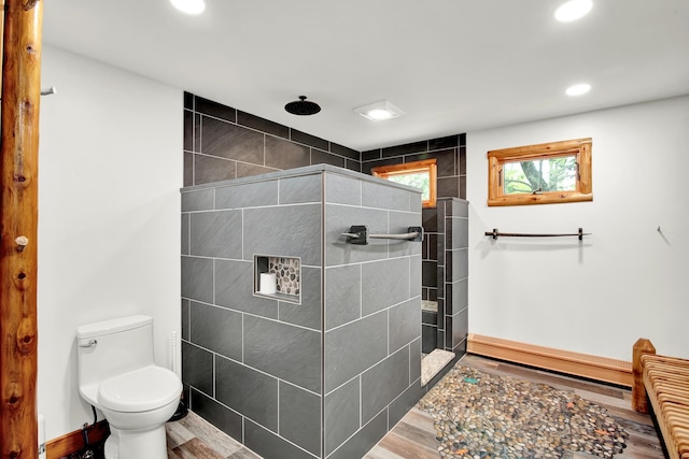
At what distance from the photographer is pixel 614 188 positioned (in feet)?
9.42

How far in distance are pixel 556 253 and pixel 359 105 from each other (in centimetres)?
231

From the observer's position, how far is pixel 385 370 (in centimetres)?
210

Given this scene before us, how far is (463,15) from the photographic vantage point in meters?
1.68

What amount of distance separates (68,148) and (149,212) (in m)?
0.58

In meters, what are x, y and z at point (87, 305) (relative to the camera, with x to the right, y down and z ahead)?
(-1.61, 0.48, 2.05)

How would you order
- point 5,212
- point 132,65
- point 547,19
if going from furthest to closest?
1. point 132,65
2. point 547,19
3. point 5,212

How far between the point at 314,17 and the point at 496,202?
256 cm

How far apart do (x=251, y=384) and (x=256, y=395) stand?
71mm

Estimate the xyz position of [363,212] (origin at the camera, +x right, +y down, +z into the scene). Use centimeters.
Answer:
(11, -10, 190)

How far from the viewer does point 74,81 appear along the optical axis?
202 centimetres

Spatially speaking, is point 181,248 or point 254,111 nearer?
point 181,248

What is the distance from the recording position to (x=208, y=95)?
2.65 meters

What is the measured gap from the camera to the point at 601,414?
2352mm

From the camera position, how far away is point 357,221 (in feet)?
6.08

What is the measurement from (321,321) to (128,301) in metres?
1.49

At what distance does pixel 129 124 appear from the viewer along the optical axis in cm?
225

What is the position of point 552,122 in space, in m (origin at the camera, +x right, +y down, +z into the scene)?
(2.00, -1.04, 3.14)

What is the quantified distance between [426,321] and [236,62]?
289cm

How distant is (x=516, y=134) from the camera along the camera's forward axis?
333cm

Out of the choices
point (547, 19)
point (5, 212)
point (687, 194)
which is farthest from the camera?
point (687, 194)

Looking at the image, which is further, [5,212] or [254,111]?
[254,111]

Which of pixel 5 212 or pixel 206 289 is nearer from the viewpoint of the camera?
pixel 5 212
